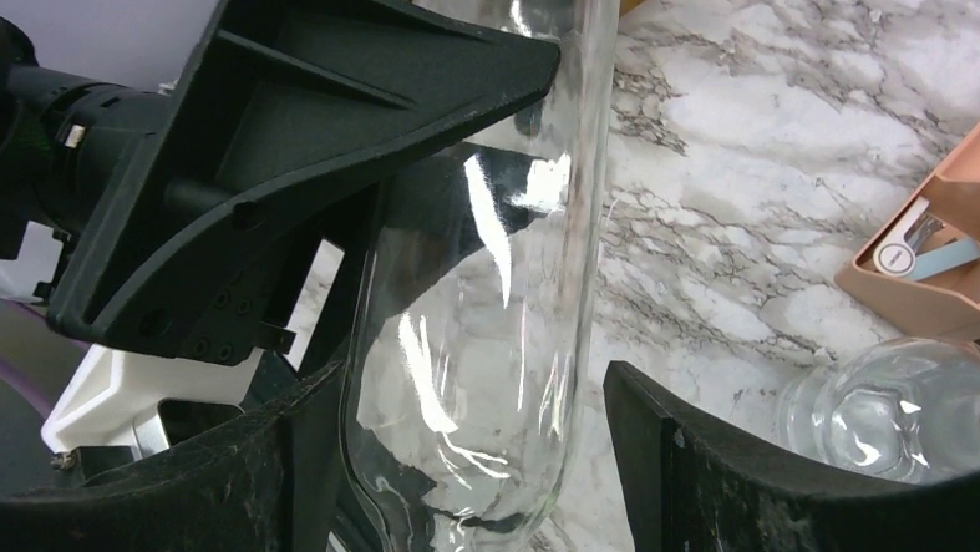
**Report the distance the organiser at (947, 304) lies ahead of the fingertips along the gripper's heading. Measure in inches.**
Approximately 4.7 inches.

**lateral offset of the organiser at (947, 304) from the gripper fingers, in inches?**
10.5 inches right.

